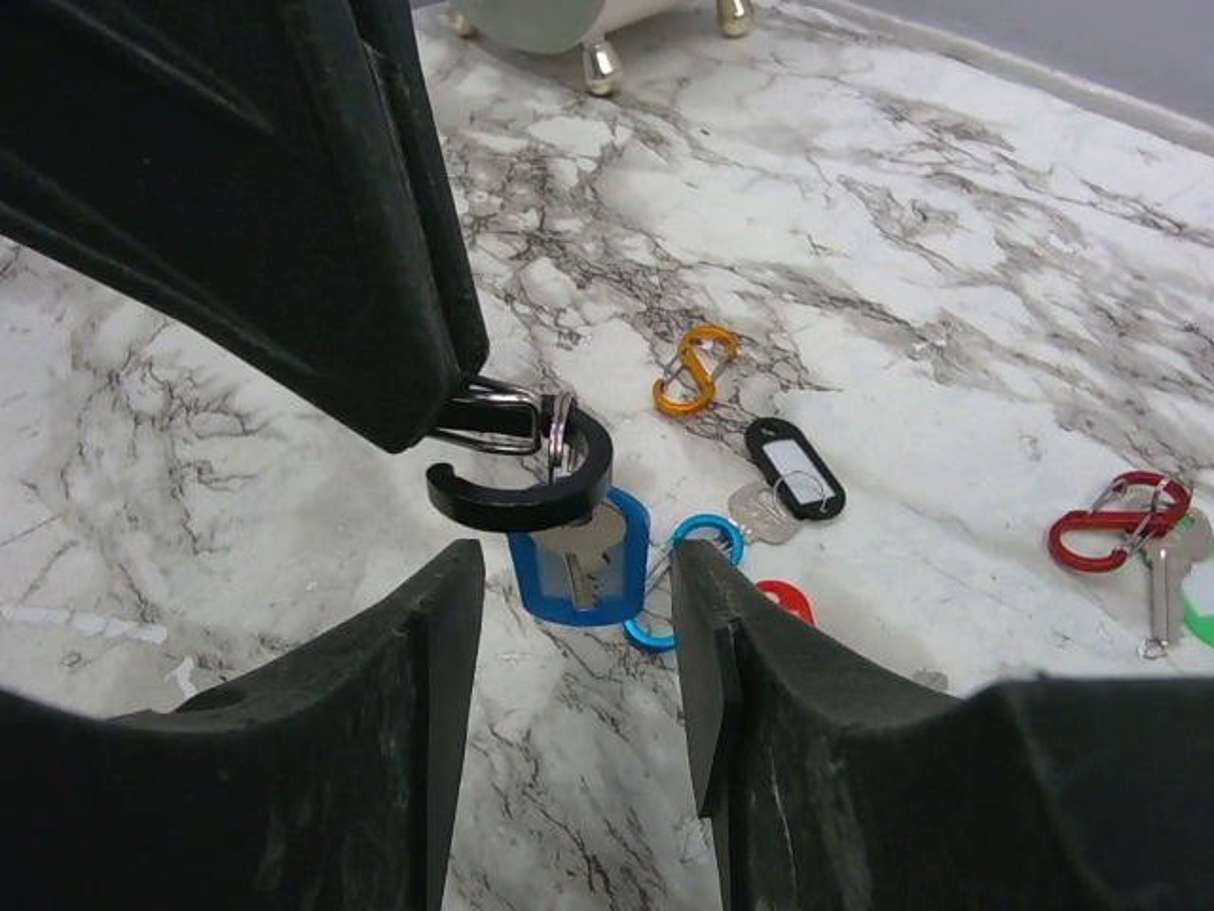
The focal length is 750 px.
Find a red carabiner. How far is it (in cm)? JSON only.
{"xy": [1140, 522], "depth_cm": 23.1}
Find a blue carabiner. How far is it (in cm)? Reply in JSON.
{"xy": [706, 520], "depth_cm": 24.6}
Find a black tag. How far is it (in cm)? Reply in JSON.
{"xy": [790, 464], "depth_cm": 26.3}
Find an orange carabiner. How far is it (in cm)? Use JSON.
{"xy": [706, 333], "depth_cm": 31.0}
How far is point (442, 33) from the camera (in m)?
0.557
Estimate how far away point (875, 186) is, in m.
0.386
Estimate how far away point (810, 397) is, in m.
0.288
